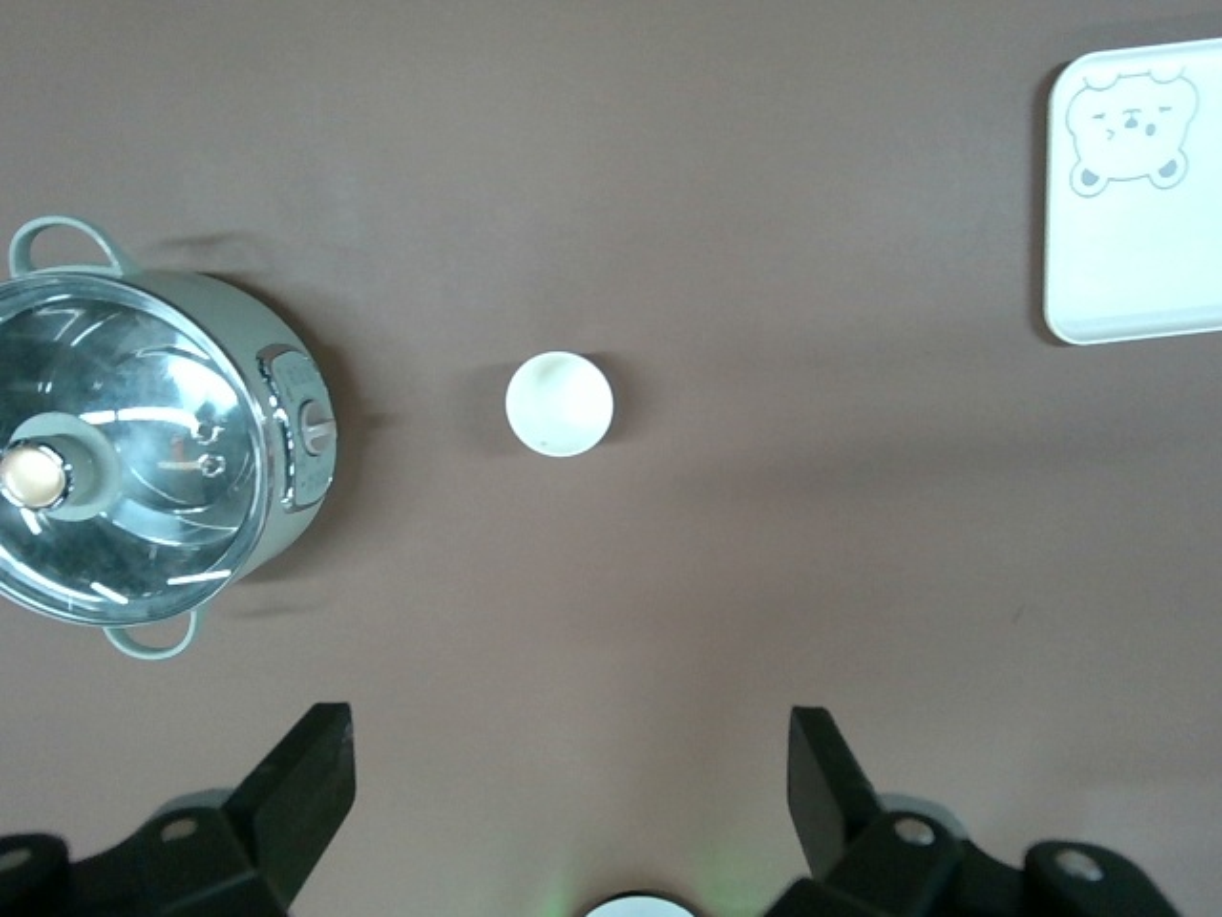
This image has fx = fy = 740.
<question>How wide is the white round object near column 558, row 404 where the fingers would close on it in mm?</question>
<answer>76 millimetres.</answer>
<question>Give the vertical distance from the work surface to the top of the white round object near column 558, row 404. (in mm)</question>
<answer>83 millimetres.</answer>
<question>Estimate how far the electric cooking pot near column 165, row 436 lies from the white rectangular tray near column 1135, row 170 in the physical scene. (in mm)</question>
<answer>777 millimetres.</answer>
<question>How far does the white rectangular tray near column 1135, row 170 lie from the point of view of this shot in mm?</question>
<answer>587 millimetres.</answer>
